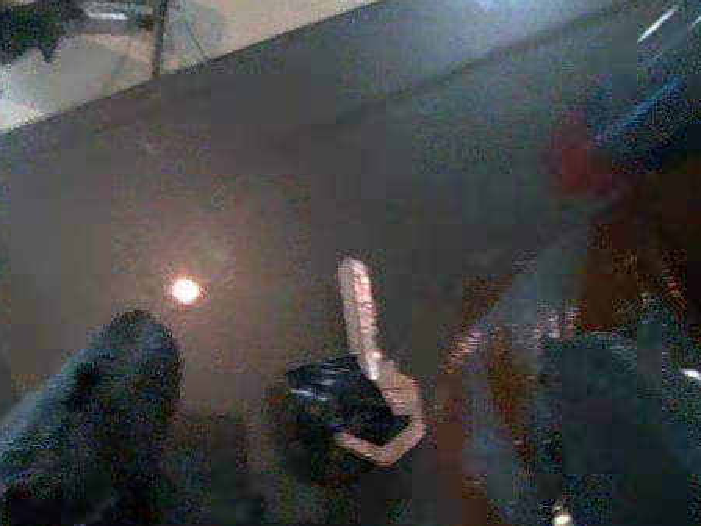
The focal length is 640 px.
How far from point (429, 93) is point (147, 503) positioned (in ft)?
0.420

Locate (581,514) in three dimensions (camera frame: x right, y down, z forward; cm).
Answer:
(3.2, 3.5, 8.8)

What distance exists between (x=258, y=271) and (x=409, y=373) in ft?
0.135

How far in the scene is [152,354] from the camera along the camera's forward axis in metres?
0.088

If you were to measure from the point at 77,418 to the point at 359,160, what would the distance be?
0.106 metres

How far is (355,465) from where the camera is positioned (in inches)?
5.30

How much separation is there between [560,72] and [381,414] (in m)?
0.112

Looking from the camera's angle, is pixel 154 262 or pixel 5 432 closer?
pixel 5 432

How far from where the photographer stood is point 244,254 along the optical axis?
14.5cm

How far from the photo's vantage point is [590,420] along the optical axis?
0.087 metres

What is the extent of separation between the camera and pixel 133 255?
0.138 metres

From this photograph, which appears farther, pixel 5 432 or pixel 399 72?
pixel 399 72

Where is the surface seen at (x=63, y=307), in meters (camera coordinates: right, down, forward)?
(-0.060, 0.009, 0.129)

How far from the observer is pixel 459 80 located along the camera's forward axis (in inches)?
6.88

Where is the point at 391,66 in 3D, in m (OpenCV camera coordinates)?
(0.011, -0.052, 0.171)

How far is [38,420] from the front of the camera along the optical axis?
66mm

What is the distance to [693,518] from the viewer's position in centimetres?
6.9

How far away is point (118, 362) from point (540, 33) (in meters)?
0.158

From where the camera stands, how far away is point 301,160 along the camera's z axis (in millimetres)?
156

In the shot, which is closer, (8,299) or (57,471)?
(57,471)

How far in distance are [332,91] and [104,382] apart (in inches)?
4.29
